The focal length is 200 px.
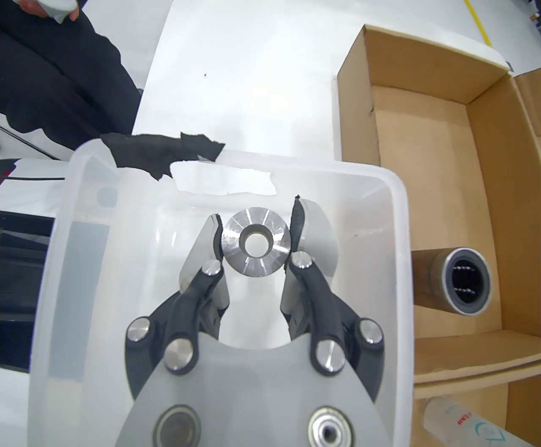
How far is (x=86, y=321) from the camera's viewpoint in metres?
0.162

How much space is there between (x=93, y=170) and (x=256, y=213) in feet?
0.329

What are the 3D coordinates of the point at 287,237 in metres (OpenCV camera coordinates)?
(0.012, 0.012, 0.108)

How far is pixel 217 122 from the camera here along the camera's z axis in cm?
22.8

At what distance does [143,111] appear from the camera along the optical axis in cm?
22.3

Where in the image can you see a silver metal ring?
[256,241]

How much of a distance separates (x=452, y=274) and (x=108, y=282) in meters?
0.292

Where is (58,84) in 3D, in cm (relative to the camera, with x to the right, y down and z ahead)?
(-37.3, -23.8, 33.3)

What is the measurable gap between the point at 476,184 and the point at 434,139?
3.12 inches

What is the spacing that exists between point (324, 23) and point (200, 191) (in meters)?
0.317

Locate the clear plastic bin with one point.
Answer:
(398, 202)

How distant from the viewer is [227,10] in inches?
10.48

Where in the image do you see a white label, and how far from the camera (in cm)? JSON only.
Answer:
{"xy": [224, 183], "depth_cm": 14.8}

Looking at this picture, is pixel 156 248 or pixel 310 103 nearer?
pixel 156 248

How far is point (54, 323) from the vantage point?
0.310ft

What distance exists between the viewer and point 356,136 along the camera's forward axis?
19.4 cm

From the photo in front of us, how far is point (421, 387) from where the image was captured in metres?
0.126

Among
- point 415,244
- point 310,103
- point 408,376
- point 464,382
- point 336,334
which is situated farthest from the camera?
point 310,103

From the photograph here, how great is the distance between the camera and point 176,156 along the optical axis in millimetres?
118

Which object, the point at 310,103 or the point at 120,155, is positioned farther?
the point at 310,103
